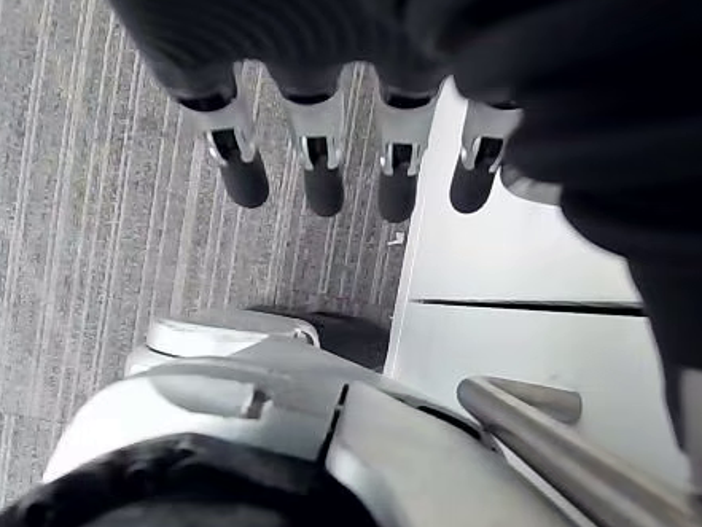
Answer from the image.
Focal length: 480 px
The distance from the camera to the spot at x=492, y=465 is 7.9 centimeters.
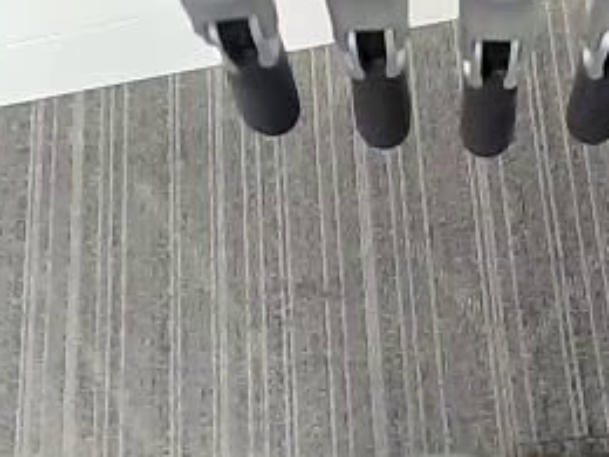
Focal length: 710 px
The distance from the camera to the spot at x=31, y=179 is 92.9 centimeters.
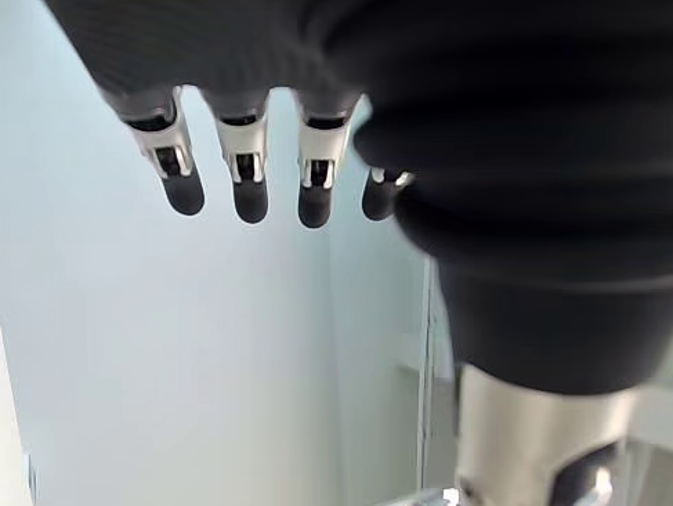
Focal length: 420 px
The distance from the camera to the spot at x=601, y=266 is 4.9 centimeters.
